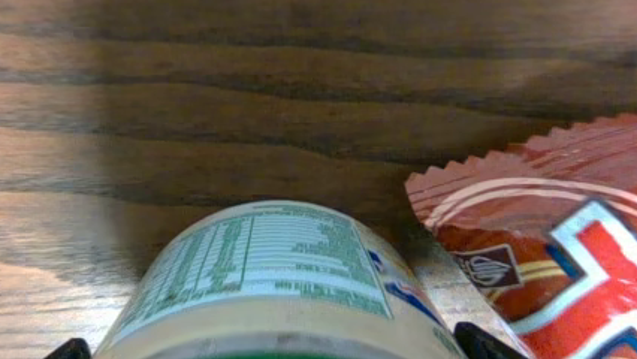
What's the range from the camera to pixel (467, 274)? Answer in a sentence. It's roughly 10.0 cm from the lens.
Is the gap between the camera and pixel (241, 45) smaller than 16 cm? Yes
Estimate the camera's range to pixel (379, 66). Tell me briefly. About 10.4 cm.
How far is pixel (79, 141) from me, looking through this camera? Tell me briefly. Depth: 10.2 cm.
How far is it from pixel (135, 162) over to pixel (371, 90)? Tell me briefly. Around 5.4 cm.
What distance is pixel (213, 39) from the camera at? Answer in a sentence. The camera is 10.0 cm from pixel (213, 39).
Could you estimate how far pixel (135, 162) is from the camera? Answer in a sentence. I'd estimate 10.4 cm.
